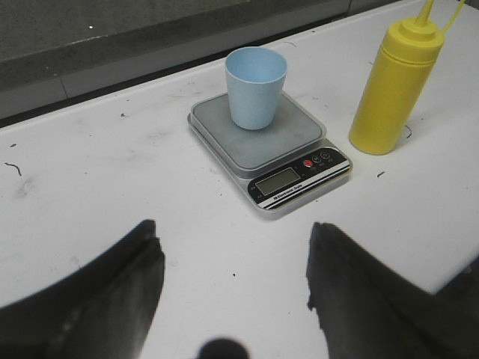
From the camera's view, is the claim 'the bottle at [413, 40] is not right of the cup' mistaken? yes
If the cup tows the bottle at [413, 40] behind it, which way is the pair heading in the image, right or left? left
